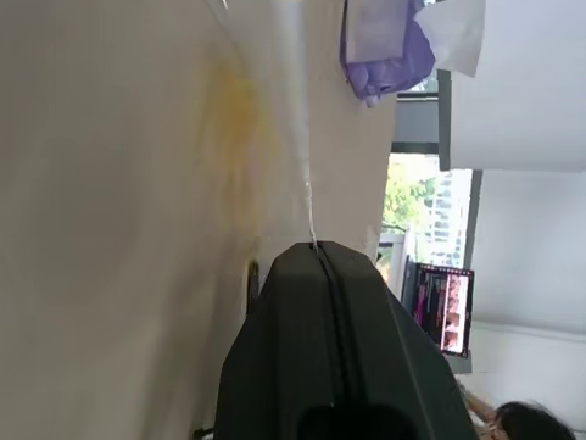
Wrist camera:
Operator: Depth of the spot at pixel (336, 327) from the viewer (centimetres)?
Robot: 6.7 cm from the camera.
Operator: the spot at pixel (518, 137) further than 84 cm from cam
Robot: Yep
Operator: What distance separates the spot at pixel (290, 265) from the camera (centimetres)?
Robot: About 8.2 cm from the camera.
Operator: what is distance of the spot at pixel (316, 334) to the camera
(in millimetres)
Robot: It's 65 mm away.
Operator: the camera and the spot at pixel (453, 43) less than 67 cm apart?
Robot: Yep
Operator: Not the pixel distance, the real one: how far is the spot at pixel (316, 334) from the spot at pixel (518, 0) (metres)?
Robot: About 0.964 m, straight-line.
